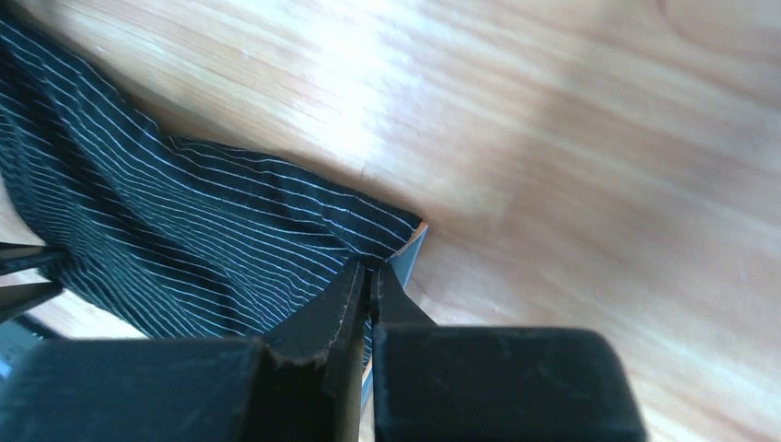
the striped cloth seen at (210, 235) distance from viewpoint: 178mm
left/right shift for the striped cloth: left: 74mm
